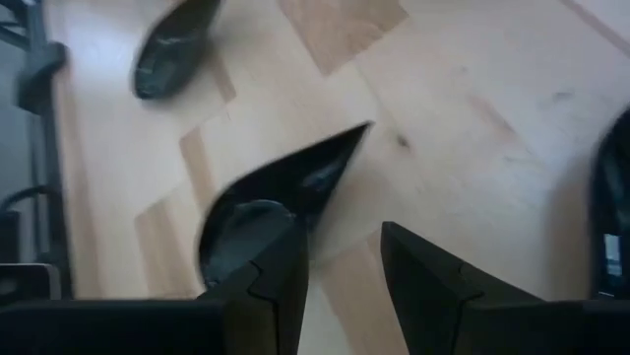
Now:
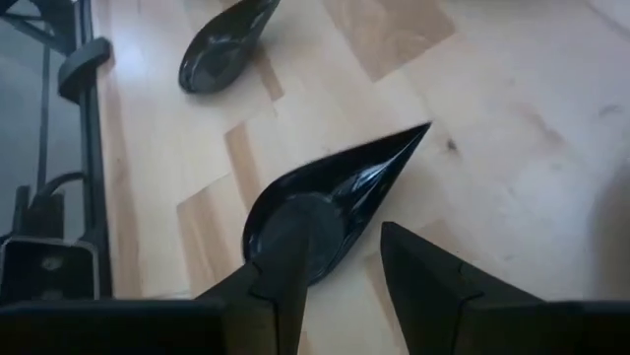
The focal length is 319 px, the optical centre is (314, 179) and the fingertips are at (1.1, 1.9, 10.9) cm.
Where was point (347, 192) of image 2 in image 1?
[298, 196]
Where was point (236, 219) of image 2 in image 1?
[192, 229]
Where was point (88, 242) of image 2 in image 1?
[47, 263]
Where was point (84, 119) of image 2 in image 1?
[44, 130]
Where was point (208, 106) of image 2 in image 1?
[162, 110]
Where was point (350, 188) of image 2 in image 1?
[301, 192]
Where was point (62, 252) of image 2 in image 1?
[17, 275]
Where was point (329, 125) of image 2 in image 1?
[282, 126]
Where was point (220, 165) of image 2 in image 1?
[175, 173]
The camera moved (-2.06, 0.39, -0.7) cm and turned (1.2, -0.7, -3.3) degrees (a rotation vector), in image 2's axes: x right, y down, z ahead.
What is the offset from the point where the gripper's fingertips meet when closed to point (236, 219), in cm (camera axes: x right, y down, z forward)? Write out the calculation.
In image 1: (192, 229)
Lens distortion: small
Corrected for the turn = (192, 229) rotated by (-1.2, 0.7, 3.3) degrees = (193, 229)
Shift in x = 193 - 236 = -43 px
Pixels from centre = 193 - 314 = -121 px
Depth = (focal length × move right - pixels from centre × move ahead) / shift = (319 × (-2.06) - (-121) × (-0.7)) / (-43) = (-657.14 - 84.7) / (-43) = -741.84 / (-43) = 17.3 cm
Right of the camera = (x - centre x) × depth / focal length = (236 - 314) × 17.3 / 319 = -4.2 cm
Down from the camera = (y - centre y) × depth / focal length = (219 - 179) × 17.3 / 319 = 2.2 cm
Offset = (right, down, depth) - fingertips = (-4.2, 2.2, 17.3) - (1.1, 1.9, 10.9) = (-5.3, 0.3, 6.4) cm
Between the fingers? no
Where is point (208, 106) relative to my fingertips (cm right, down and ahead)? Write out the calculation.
In image 1: (162, 110)
Lens distortion: small
Corrected for the turn = (162, 110) rotated by (-1.2, 0.7, 3.3) degrees = (171, 109)
Shift in x = 171 - 208 = -37 px
Pixels from centre = 171 - 314 = -143 px
Depth = (focal length × move right - pixels from centre × move ahead) / shift = (319 × (-2.06) - (-143) × (-0.7)) / (-37) = (-657.14 - 100.1) / (-37) = -757.24 / (-37) = 20.5 cm
Right of the camera = (x - centre x) × depth / focal length = (208 - 314) × 20.5 / 319 = -6.8 cm
Down from the camera = (y - centre y) × depth / focal length = (106 - 179) × 20.5 / 319 = -4.7 cm
Offset = (right, down, depth) - fingertips = (-6.8, -4.7, 20.5) - (1.1, 1.9, 10.9) = (-7.9, -6.6, 9.6) cm
Between the fingers? no
